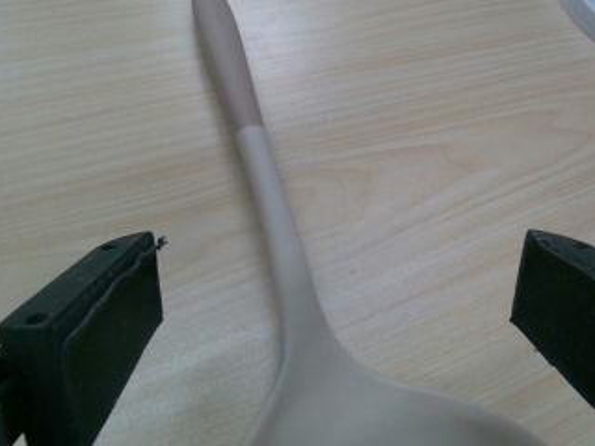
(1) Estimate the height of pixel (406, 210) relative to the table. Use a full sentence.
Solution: Measured up from the table, pixel (406, 210) is at 0.000 m.
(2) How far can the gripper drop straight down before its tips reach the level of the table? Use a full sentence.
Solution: The tool tip's height over the table is 0.051 m.
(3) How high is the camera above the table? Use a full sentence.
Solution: The camera is 0.150 m above the table.
